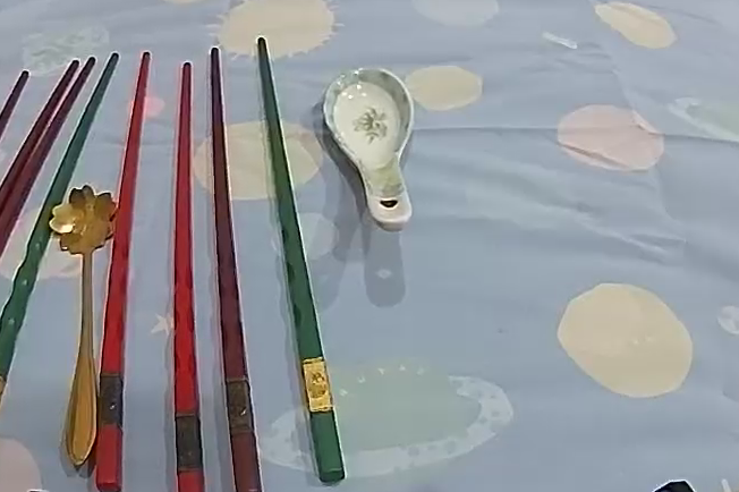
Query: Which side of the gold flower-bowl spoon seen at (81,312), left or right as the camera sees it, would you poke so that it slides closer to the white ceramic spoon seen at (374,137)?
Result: left
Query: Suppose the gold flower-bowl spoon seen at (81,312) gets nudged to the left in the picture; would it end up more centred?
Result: no
